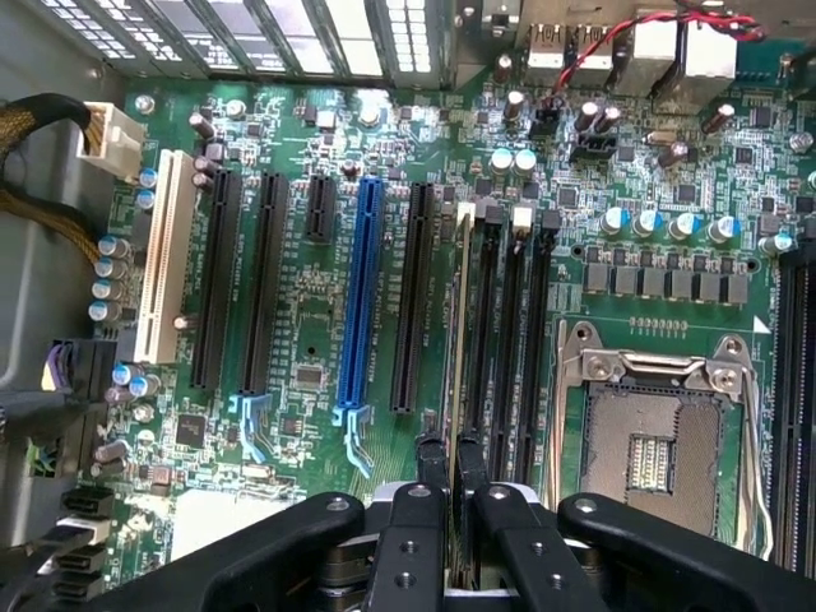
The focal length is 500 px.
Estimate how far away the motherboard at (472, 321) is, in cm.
20.1
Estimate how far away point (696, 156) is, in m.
0.197
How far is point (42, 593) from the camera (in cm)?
19.8
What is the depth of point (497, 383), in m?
0.194
